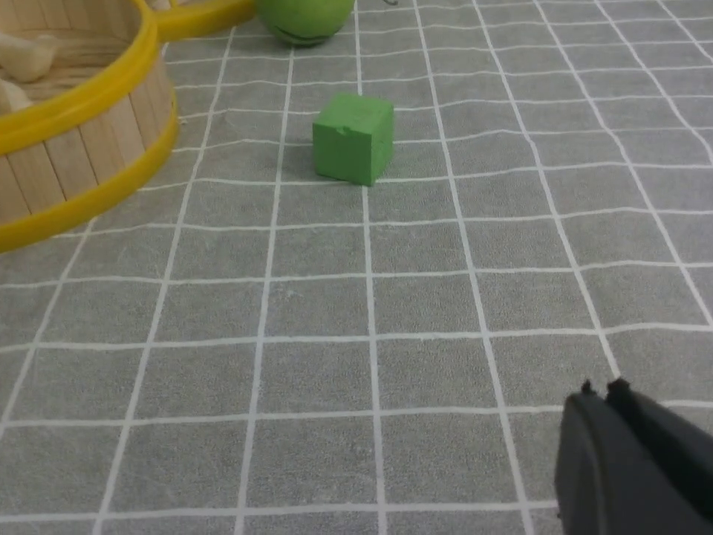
The camera depth at pixel x=283, y=383 is 0.27 m.
Of pixel x=40, y=220 and pixel x=408, y=397, the camera is farther from pixel x=40, y=220.
The distance separating pixel x=411, y=413 and pixel x=512, y=200 is roughly 0.15 m.
